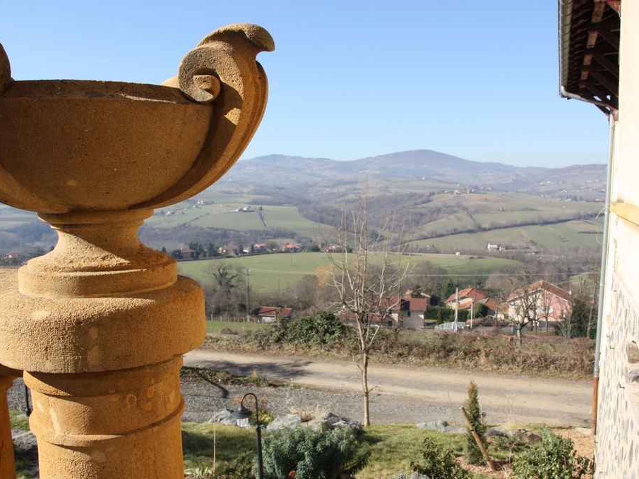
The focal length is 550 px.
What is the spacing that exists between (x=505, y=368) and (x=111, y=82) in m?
17.0

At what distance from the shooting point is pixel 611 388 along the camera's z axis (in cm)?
489

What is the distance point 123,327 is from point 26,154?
0.54 m

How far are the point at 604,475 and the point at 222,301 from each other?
24.7m

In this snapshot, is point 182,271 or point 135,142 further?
point 182,271

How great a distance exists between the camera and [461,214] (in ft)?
199

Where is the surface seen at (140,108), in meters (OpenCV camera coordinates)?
(-0.47, -0.35, 1.45)

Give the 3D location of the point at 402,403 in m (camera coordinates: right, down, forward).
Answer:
(2.14, 4.20, 14.02)

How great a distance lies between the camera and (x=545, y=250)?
42.7 meters

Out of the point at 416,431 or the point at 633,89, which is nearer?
the point at 633,89

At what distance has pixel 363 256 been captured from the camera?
1321 centimetres

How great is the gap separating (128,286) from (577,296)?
23.6 metres

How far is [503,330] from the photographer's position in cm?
2316

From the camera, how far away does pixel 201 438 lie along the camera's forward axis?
971cm

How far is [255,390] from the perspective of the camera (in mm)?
14870

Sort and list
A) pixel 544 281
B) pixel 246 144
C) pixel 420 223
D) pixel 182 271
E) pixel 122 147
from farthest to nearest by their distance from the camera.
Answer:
1. pixel 420 223
2. pixel 182 271
3. pixel 544 281
4. pixel 246 144
5. pixel 122 147

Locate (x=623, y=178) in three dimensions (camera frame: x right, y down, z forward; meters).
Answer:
(2.70, -0.54, 4.83)

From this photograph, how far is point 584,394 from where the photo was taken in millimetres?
14506

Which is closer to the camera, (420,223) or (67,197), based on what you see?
(67,197)

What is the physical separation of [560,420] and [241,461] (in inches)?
316

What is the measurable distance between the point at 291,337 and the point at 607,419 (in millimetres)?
14826

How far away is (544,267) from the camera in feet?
107

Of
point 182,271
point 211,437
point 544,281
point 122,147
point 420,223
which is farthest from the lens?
point 420,223
